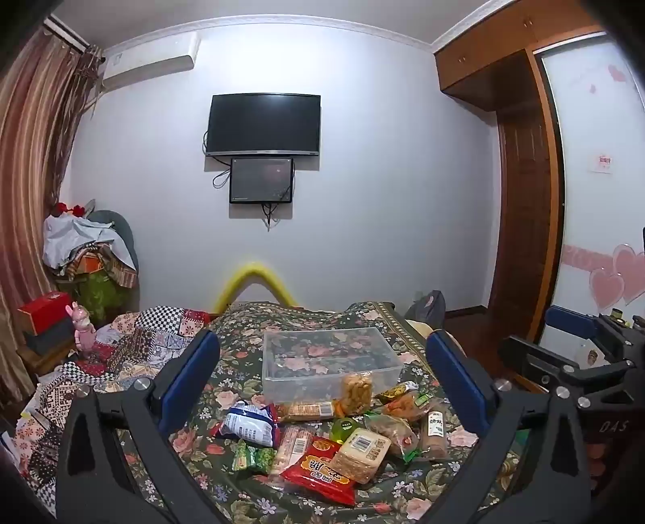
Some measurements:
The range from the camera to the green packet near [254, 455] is 25 centimeters.
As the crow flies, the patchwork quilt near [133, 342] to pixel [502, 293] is 270 centimeters.
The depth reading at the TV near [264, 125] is 136 centimeters.
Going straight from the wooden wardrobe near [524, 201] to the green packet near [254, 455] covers 236 centimeters.
